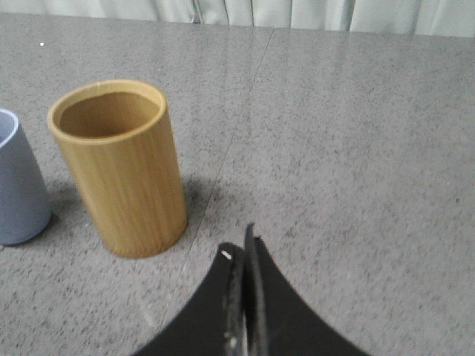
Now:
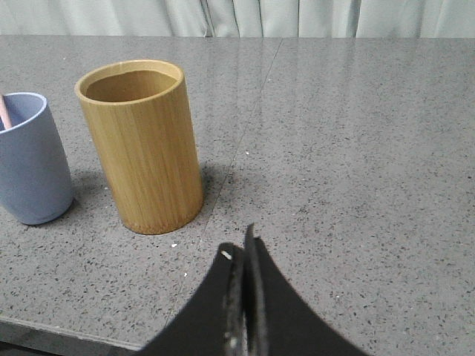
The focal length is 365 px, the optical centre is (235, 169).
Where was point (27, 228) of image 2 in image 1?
[2, 248]
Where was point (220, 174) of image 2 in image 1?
[205, 190]
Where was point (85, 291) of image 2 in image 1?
[64, 321]
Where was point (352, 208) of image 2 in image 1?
[338, 232]
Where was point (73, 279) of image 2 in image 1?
[52, 308]
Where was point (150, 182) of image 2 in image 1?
[131, 211]
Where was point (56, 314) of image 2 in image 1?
[34, 347]
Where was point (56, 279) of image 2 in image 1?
[34, 308]
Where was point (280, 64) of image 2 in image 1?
[270, 60]
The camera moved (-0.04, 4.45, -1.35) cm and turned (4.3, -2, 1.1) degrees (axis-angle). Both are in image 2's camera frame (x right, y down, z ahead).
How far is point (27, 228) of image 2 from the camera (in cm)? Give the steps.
Match in image 1: (2, 248)
Lens distortion: small
Without the rotation = (2, 248) rotated by (-4.3, 2, -1.1) degrees = (17, 280)
Shift in y = 280 - 228 = 52 px
Pixels from centre = 280 - 169 = 111 px
Depth = (focal length × move down - pixels from centre × move ahead) / shift = (365 × 4.45 - 111 × (-1.35)) / 52 = (1624.25 - (-149.85)) / 52 = 1774.1 / 52 = 34.1 cm
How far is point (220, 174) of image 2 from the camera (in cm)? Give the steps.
Match in image 1: (205, 190)
Lens distortion: small
Without the rotation = (205, 190) rotated by (-4.3, 2, -1.1) degrees = (218, 218)
Shift in y = 218 - 174 = 44 px
Pixels from centre = 218 - 169 = 49 px
Depth = (focal length × move down - pixels from centre × move ahead) / shift = (365 × 4.45 - 49 × (-1.35)) / 44 = (1624.25 - (-66.15)) / 44 = 1690.4 / 44 = 38.4 cm
